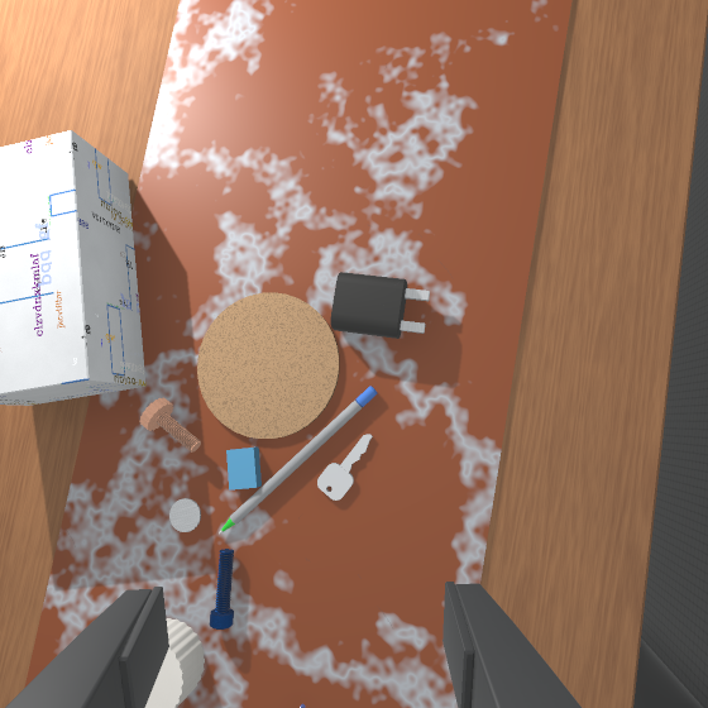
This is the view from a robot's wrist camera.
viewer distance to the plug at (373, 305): 355 mm
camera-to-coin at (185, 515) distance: 384 mm
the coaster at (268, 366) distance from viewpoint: 385 mm
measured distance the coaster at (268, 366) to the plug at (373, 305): 88 mm
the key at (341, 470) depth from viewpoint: 368 mm
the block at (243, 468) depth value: 372 mm
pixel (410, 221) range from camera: 384 mm
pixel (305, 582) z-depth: 367 mm
